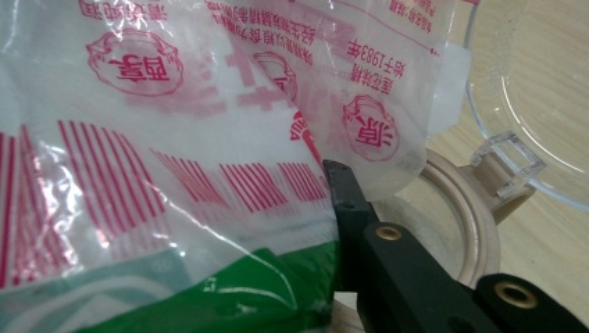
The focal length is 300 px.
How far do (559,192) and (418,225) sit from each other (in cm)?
9.4

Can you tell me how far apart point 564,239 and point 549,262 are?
1.9 cm

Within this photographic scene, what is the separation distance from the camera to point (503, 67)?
0.845 feet

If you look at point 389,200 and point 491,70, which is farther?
point 491,70

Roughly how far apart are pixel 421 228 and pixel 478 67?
6.35 inches

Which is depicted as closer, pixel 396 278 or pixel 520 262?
pixel 396 278

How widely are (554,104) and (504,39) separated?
8.1 cm

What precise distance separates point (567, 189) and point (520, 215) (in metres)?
0.038

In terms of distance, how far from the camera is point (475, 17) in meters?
0.294

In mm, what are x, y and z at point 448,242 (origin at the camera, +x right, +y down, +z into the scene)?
(99, 49, 193)

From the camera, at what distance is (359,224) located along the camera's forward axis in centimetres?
7.8

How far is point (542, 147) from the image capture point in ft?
0.706

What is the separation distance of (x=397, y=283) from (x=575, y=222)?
205mm

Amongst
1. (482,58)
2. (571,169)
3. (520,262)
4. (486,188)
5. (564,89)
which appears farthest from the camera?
(482,58)

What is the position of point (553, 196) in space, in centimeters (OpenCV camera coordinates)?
(17.1, 2.0, 19.7)

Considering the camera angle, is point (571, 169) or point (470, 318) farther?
point (571, 169)

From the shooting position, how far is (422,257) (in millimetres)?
64

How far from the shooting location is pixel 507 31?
0.278 meters

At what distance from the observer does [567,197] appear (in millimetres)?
195

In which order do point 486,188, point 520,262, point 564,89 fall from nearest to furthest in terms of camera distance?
point 486,188
point 520,262
point 564,89

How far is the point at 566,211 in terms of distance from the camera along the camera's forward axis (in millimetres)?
191

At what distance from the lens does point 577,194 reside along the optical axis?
195mm

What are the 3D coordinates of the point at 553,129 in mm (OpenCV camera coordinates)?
(191, -27, 221)
